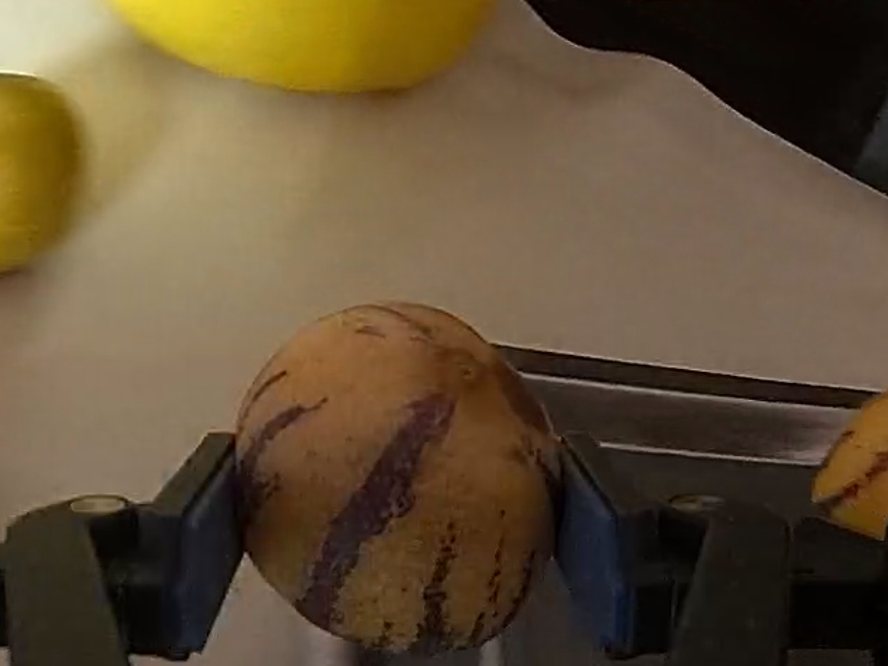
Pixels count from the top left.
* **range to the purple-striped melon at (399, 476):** 12.4 cm
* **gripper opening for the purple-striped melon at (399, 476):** 4.0 cm
